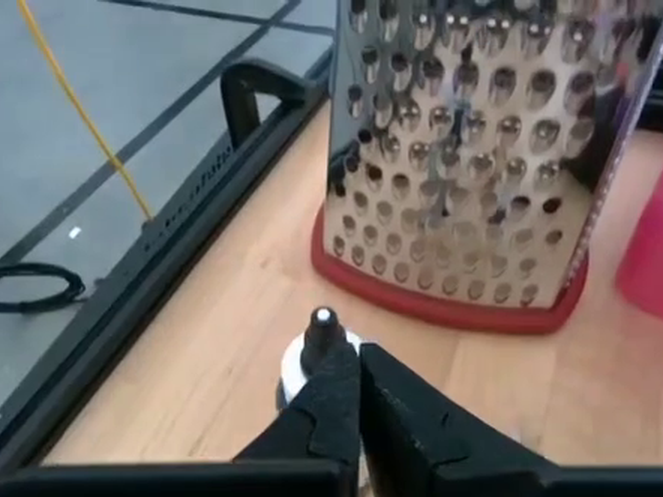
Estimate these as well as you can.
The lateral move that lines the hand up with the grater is 6 centimetres right.
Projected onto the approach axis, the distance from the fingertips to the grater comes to 10 centimetres.
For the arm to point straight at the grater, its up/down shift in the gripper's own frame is 4 centimetres up.
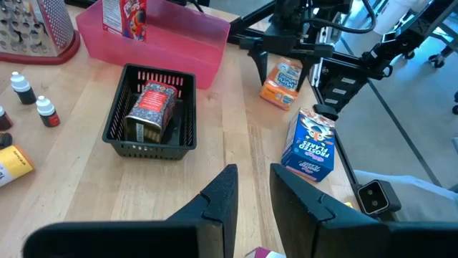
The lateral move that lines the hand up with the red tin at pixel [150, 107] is 11 centimetres left.
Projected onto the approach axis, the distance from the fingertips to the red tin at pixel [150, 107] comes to 20 centimetres.
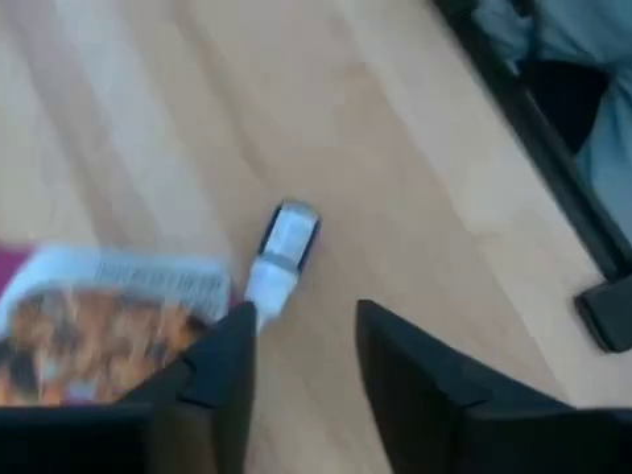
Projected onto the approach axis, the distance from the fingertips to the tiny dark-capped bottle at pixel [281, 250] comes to 5 centimetres.
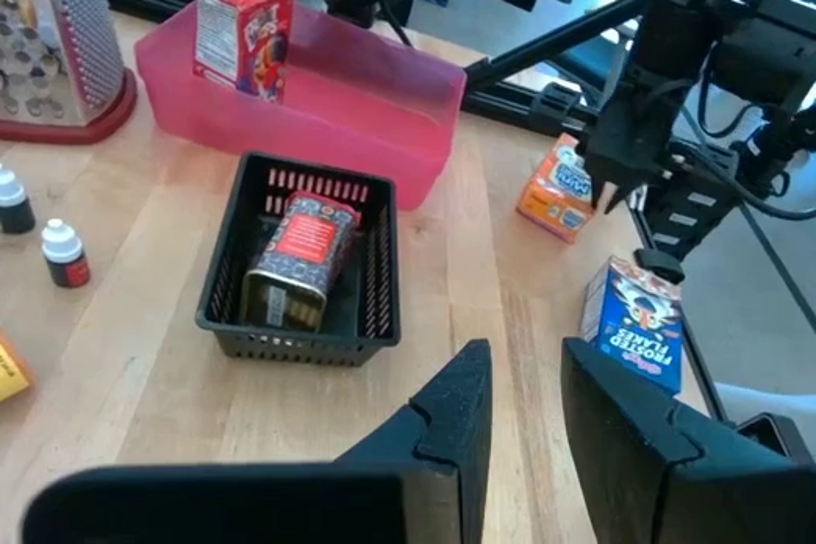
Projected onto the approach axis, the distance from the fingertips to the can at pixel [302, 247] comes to 19 centimetres.
